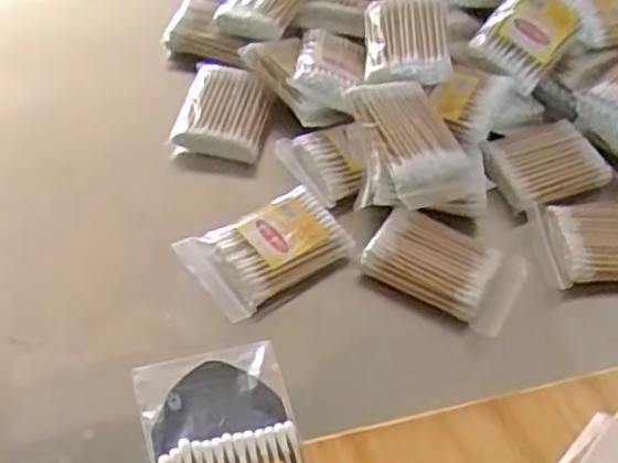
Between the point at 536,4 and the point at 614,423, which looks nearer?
the point at 614,423

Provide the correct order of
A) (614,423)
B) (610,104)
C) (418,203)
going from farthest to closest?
1. (610,104)
2. (418,203)
3. (614,423)

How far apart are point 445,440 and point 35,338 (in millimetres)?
228

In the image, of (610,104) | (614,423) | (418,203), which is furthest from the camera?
(610,104)

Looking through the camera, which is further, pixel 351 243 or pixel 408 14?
pixel 408 14

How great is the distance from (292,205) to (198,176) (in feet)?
0.312

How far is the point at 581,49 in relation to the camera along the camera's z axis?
54.4 cm

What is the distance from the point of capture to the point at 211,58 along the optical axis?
21.92 inches

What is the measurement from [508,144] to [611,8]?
0.134m

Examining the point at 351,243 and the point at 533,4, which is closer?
the point at 351,243

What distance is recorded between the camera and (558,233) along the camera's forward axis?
0.471 metres

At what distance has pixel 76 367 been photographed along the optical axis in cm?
40.8

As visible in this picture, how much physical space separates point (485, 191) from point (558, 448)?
7.30 inches

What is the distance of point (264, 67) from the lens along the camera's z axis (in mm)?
545

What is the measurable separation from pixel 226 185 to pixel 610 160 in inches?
10.54

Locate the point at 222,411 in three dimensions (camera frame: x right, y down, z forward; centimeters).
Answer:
(-3.9, 8.2, 33.7)

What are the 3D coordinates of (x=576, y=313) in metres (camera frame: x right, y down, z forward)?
(0.169, 0.052, 0.473)

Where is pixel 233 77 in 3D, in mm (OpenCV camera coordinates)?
(-55, -112, 542)

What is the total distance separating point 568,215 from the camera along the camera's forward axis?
481 mm

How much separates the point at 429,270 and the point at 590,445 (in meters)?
0.142

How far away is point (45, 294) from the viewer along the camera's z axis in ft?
1.396

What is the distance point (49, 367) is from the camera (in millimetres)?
407

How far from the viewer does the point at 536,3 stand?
0.531 metres
